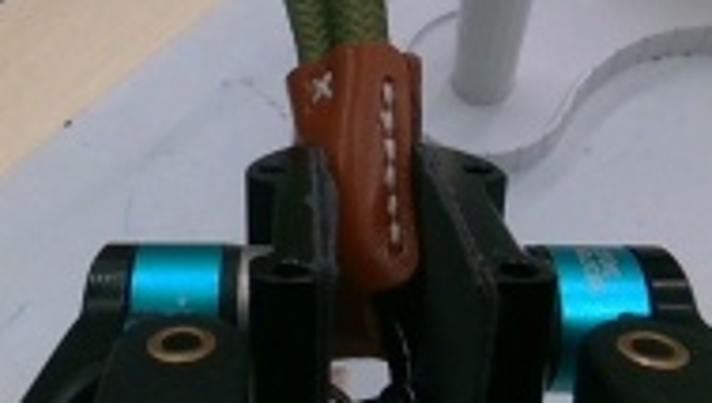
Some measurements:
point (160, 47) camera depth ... 32.3 centimetres
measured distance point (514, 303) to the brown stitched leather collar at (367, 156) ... 2.6 centimetres
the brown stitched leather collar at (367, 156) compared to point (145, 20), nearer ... the brown stitched leather collar at (367, 156)
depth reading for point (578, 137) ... 27.6 centimetres
